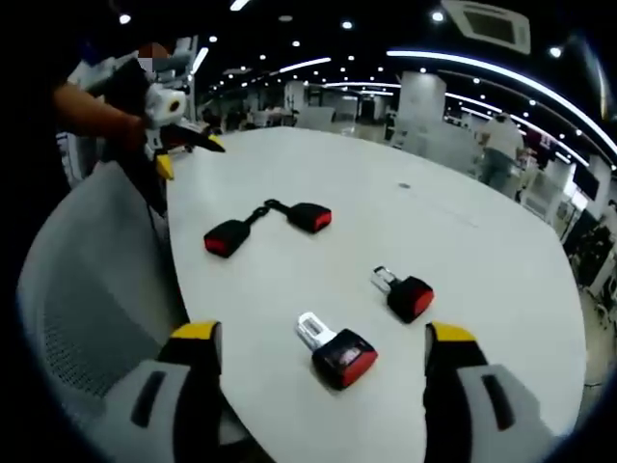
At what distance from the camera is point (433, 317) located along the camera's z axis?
209 mm

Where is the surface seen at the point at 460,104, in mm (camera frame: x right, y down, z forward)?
(3693, -3351, 3339)

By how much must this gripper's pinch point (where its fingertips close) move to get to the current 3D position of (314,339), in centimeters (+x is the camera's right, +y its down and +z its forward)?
(-0.4, 4.5, 6.6)

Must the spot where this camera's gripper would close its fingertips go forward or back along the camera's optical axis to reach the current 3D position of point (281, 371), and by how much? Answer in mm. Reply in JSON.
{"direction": "forward", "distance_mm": 35}

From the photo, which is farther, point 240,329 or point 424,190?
point 424,190

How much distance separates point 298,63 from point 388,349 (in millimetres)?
6605

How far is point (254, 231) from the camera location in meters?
0.346

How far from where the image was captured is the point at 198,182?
547 millimetres

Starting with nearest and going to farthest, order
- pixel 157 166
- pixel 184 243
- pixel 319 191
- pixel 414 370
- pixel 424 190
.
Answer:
pixel 414 370 → pixel 157 166 → pixel 184 243 → pixel 319 191 → pixel 424 190

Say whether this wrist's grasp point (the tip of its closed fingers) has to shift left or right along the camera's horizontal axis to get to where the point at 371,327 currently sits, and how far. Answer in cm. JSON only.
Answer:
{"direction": "right", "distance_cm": 5.9}

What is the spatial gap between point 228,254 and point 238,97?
606.6 cm

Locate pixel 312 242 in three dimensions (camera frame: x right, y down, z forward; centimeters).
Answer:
(-0.4, 1.0, 32.5)

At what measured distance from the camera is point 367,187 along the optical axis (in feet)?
1.737

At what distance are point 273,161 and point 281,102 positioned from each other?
18.776ft

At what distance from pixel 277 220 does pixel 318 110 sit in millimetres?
1554

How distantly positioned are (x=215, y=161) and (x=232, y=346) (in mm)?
793

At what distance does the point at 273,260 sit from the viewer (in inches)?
11.32

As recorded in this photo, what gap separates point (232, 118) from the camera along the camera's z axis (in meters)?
4.584

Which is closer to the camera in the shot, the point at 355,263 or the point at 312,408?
the point at 312,408

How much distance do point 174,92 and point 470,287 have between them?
60.0cm

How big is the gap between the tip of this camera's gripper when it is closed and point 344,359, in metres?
0.053

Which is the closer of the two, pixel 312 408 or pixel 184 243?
pixel 312 408

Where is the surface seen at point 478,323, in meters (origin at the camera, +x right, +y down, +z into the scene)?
(0.224, 0.120, 0.191)

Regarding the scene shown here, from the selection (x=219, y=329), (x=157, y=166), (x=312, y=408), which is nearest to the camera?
(x=219, y=329)

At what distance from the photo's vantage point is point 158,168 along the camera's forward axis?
0.760 ft

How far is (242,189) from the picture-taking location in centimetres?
49.3

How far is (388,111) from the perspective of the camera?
4411mm
